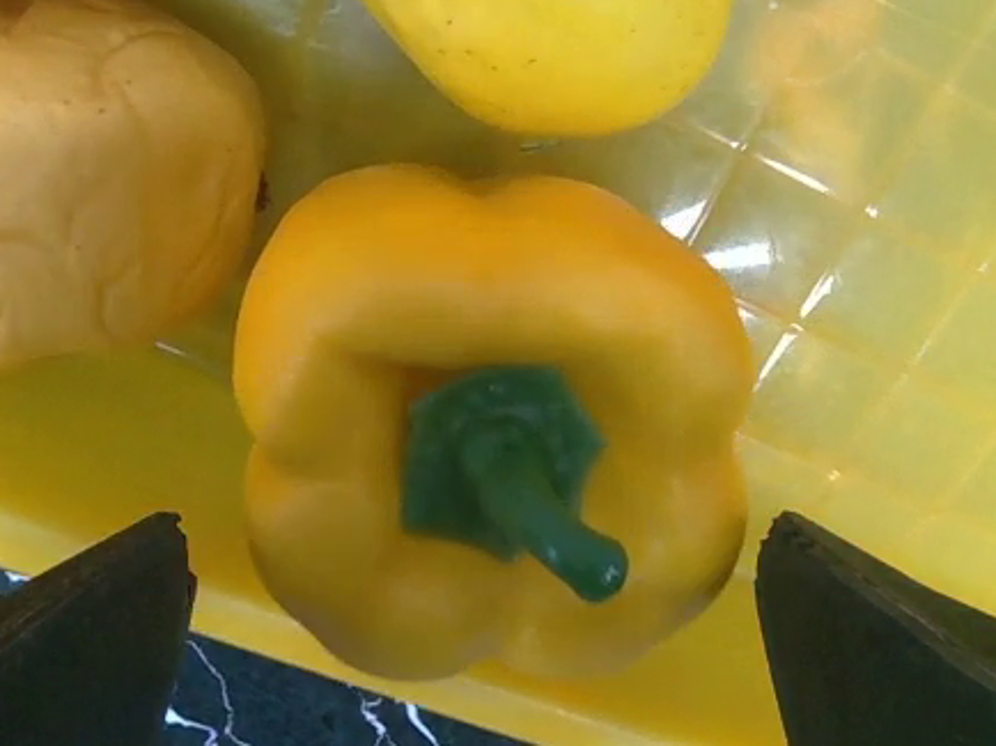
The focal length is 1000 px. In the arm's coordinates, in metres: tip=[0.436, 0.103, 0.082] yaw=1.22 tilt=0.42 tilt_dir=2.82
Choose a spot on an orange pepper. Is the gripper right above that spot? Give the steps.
Orange pepper: pixel (492, 451)
Spot straight below the gripper: (471, 530)
Offset right in the picture ≈ 0.003 m
Offset up in the picture ≈ 0.022 m
Picture right, in the arm's axes = (cos(yaw), sin(yaw)) = (cos(1.22), sin(1.22)) = (0.344, 0.939)
Picture up, in the arm's axes = (-sin(yaw), cos(yaw)) = (-0.939, 0.344)
Move = offset right × picture right + offset up × picture up = 0.003 × (0.344, 0.939) + 0.022 × (-0.939, 0.344) = (-0.020, 0.010) m
Goal = tip + move = (0.436, 0.103) + (-0.020, 0.010) = (0.416, 0.113) m
Length of the move = √((-0.020)² + 0.010²) = 0.022 m
Lined up (within 0.02 m)? 0.022 ≥ 0.02, so no
